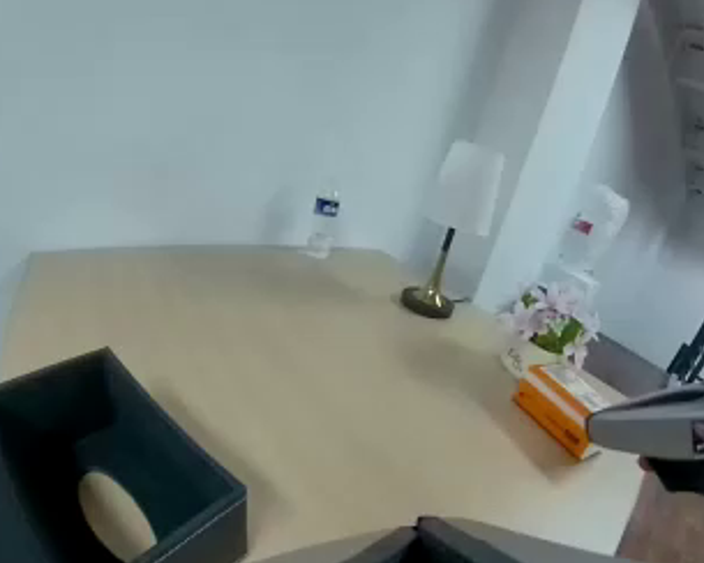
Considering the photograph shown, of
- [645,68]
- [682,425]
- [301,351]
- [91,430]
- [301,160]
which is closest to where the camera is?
[682,425]

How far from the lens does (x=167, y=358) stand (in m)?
0.424

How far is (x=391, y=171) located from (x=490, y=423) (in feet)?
2.861

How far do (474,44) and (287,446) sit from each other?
130.9 centimetres

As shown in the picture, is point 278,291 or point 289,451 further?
point 278,291

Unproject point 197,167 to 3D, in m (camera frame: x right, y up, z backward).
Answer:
(-0.350, 0.264, -0.784)

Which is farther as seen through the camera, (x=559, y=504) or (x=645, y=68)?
(x=645, y=68)

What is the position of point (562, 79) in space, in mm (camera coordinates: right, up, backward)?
(687, 739, -1034)

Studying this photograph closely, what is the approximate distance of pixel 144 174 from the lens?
72.0 cm

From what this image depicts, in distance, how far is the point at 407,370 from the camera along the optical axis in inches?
20.58

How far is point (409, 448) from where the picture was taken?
0.361 metres

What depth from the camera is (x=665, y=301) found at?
3.580 meters

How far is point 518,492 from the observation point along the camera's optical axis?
316mm

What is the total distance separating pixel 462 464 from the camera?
1.142 ft

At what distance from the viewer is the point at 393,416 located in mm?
412

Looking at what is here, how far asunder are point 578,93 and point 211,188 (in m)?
1.290

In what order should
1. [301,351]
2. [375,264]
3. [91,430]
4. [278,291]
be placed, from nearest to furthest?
[91,430]
[301,351]
[278,291]
[375,264]

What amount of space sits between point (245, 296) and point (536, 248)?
50.66 inches

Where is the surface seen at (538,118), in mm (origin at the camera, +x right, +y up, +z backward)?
(616, 590, -1080)

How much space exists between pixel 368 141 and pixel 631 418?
3.252 ft

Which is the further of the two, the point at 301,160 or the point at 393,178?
the point at 393,178

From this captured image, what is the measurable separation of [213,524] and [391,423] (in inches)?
10.83

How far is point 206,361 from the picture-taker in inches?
17.22
